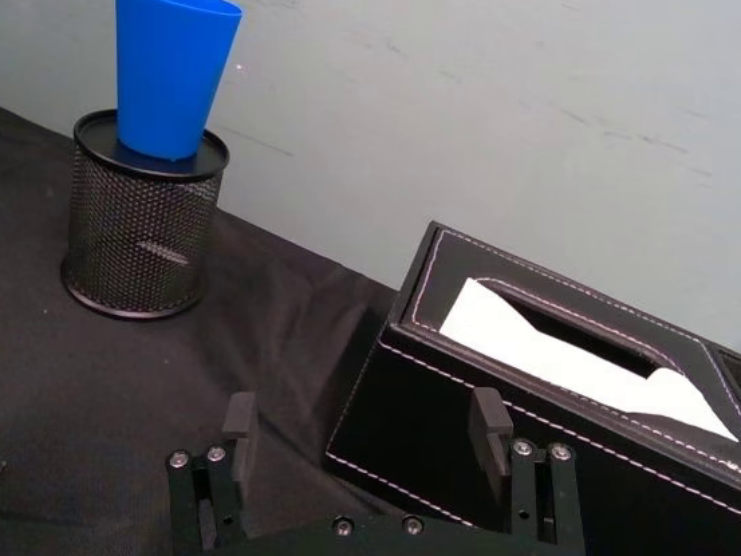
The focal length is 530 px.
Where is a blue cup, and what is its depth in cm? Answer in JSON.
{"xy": [174, 27], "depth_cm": 24.2}
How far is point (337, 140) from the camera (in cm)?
70.5
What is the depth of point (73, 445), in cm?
22.9
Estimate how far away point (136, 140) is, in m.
0.279
